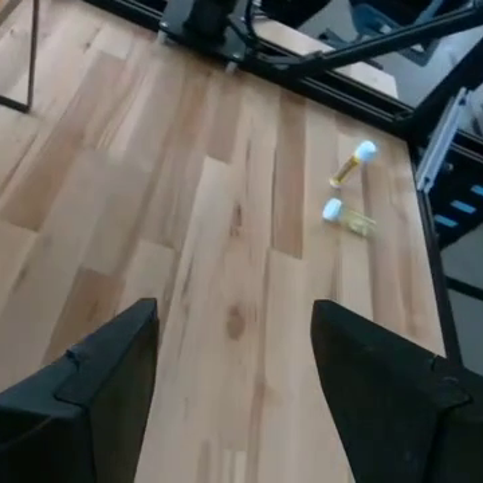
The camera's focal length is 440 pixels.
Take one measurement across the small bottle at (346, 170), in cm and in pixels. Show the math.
Real size ~ 7.6 cm
Edge pixels: (332, 185), (373, 144)
Size in pixels = sqrt((373 - 332)**2 + (185 - 144)**2) = 58 px
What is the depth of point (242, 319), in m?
0.411
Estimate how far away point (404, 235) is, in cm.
56.3
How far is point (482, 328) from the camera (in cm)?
171.4
